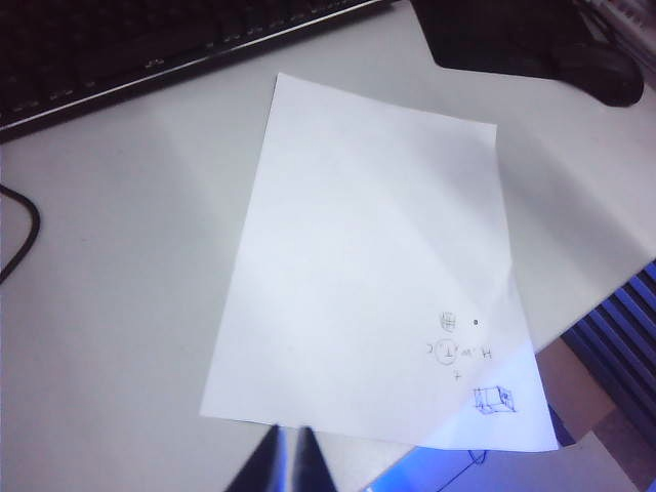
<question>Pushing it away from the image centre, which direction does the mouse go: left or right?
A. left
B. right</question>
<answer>B.</answer>
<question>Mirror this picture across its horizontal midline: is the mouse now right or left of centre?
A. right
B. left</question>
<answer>A.</answer>
